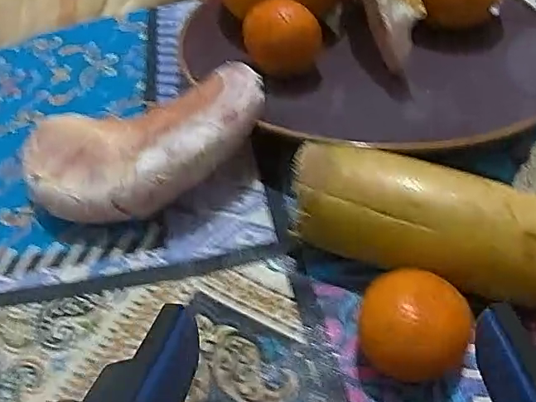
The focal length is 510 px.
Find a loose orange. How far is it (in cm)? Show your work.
Position in the image: (415, 324)
Edge pixels: (403, 381), (425, 271)
Size in the image = sqrt((425 - 403)**2 + (381 - 271)**2) = 112 px
Actual size ~ 3.1 cm
Distance = focal length * actual size / size in the image = 510 * 3.1 / 112 = 14.1 cm
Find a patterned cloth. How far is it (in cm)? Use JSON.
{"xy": [22, 111], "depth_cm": 22.6}
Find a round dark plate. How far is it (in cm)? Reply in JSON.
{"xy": [469, 95], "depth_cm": 23.0}
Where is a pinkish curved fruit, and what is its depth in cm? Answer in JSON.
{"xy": [139, 165], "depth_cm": 16.4}
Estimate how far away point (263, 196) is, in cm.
19.1
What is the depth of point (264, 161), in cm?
20.3
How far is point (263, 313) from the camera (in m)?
0.158
